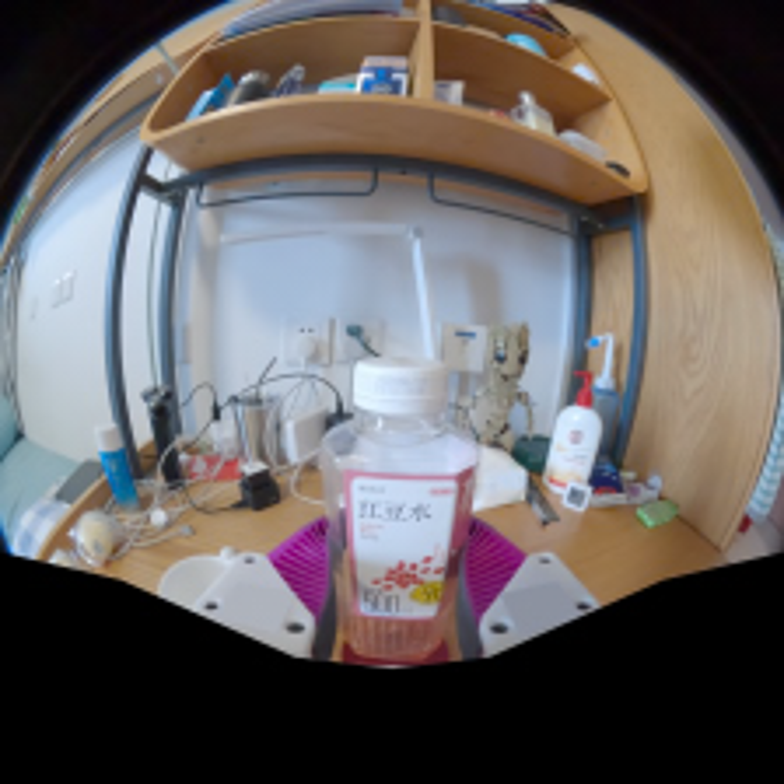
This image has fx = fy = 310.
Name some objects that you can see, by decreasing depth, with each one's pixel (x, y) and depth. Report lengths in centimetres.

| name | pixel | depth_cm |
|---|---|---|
| beige robot figurine | [491, 404] | 46.7 |
| black power adapter | [337, 418] | 45.6 |
| white power strip | [302, 435] | 42.8 |
| white pump bottle | [575, 442] | 38.1 |
| black power adapter | [257, 484] | 34.9 |
| black cylindrical bottle | [159, 404] | 32.9 |

